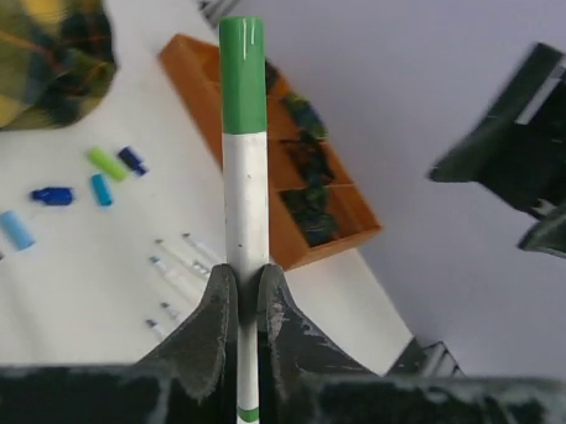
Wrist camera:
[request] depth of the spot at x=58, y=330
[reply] approximately 335 millimetres
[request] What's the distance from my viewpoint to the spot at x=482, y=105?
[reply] approximately 737 millimetres
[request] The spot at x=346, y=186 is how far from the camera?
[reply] approximately 773 millimetres
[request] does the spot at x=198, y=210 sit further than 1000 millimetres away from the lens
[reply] no
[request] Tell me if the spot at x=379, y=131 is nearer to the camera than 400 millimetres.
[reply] no
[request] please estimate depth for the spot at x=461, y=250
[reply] approximately 777 millimetres
